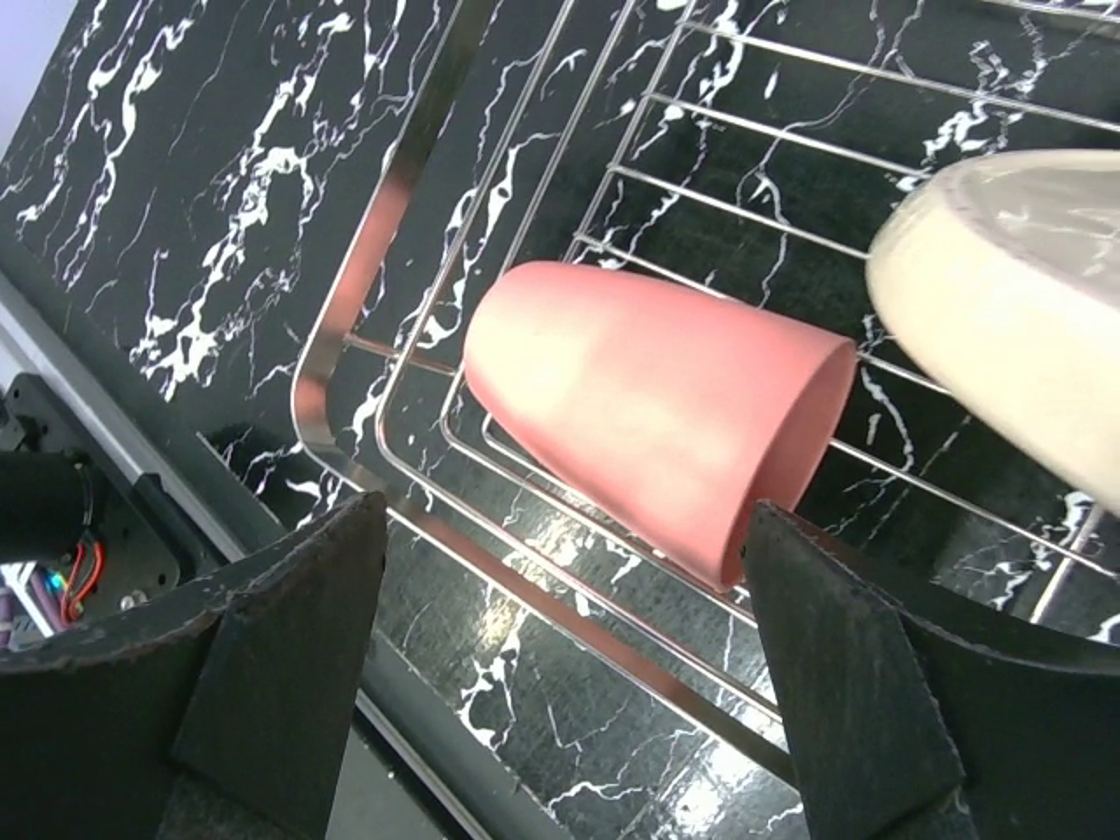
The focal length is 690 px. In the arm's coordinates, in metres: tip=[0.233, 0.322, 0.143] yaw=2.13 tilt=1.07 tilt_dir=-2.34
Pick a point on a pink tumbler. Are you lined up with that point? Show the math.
Pink tumbler: pixel (683, 403)
Where the gripper would land, going straight down: (622, 519)
Gap right in the image ≈ 0.021 m
Gap up in the image ≈ 0.028 m
Image right, in the arm's axes = (cos(yaw), sin(yaw)) = (cos(2.13), sin(2.13)) = (-0.531, 0.848)
Image up, in the arm's axes = (-sin(yaw), cos(yaw)) = (-0.848, -0.531)
Move = gap right * image right + gap up * image up = 0.021 * (-0.531, 0.848) + 0.028 * (-0.848, -0.531) = (-0.035, 0.003) m
Goal = tip + move = (0.233, 0.322) + (-0.035, 0.003) = (0.198, 0.325) m
Distance to move = sqrt((-0.035)^2 + 0.003^2) = 0.035 m
Lined up (within 0.02 m)? 0.035 >= 0.02, so no
